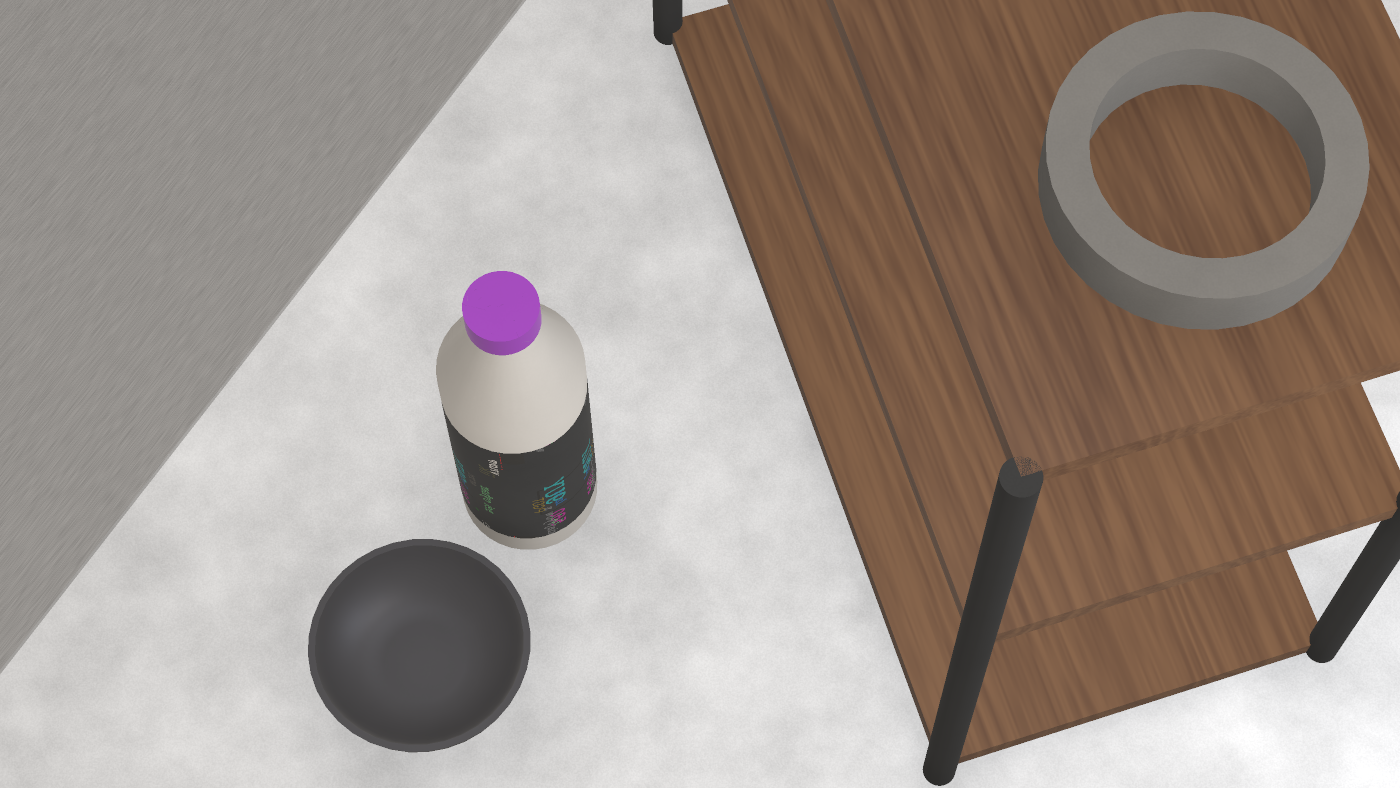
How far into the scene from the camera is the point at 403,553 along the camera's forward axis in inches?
48.76

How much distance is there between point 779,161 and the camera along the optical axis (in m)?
1.328

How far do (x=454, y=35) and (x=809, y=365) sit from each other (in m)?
0.917

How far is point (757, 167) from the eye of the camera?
4.354 feet

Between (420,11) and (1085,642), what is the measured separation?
41.72 inches

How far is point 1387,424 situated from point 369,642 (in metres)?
0.465

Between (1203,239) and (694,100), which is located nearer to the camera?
(1203,239)

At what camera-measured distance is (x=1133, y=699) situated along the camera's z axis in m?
1.227

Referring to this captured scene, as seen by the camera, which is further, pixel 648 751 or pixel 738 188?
pixel 738 188

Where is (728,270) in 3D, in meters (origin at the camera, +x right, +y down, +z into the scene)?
(0.013, -0.057, 1.318)

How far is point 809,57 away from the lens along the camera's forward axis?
3.793 feet

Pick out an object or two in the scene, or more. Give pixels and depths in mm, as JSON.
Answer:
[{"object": "bowl", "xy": [419, 645], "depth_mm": 1244}]

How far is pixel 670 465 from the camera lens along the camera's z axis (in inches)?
50.43

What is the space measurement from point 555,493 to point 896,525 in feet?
0.511

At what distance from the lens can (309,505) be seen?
1.274m

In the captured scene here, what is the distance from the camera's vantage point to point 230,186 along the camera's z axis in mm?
2090

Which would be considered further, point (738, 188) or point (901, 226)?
point (738, 188)

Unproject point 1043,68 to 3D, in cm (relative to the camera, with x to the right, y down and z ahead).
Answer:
(11.5, -10.9, 96.1)
